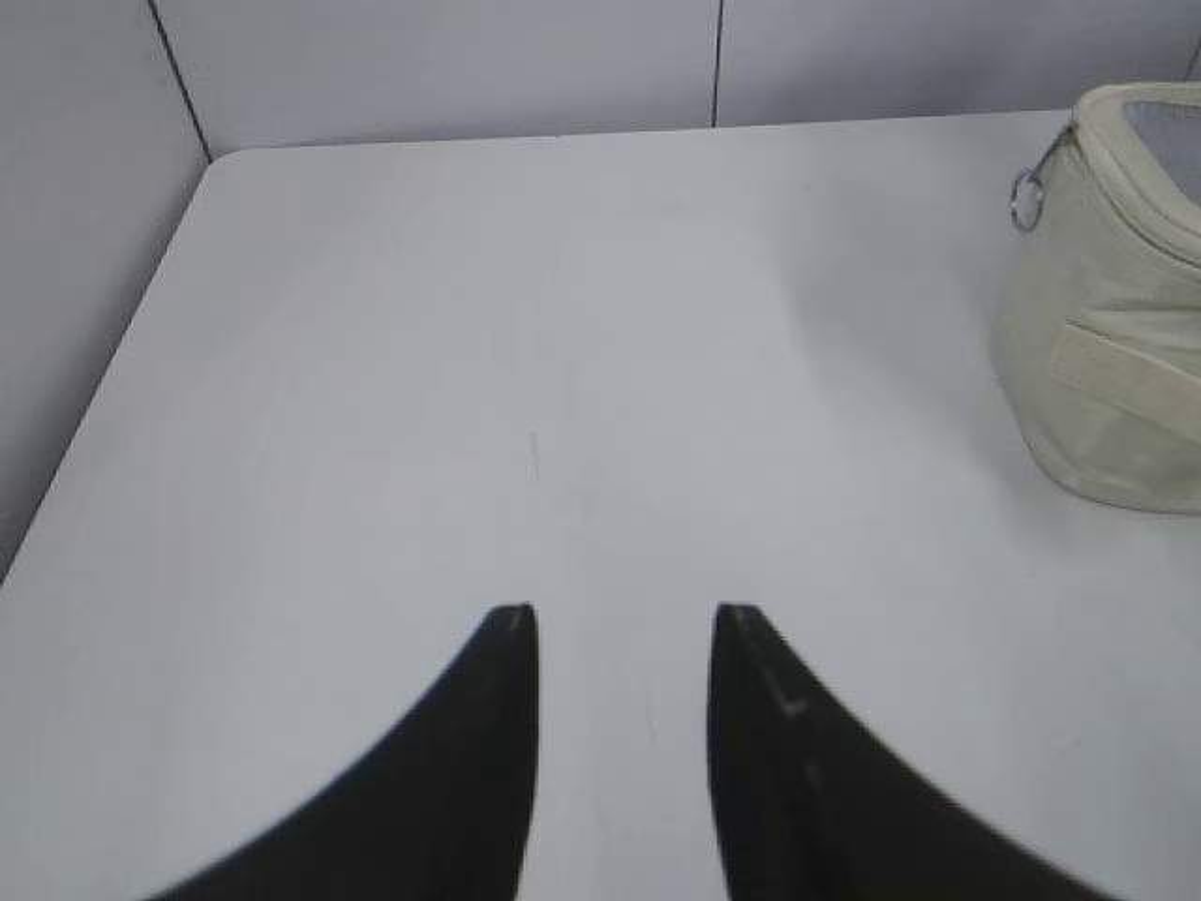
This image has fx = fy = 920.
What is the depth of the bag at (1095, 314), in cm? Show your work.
Actual size ≈ 19.8 cm
Opposite edges: (1095, 89), (1095, 502)
Apparent size = 502 - 89 = 413 px
Depth = focal length × actual size / apparent size = 920 × 19.8 / 413 = 44.1 cm
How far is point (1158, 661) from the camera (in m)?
0.39
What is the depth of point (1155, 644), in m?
0.40
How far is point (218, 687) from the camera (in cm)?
39.7
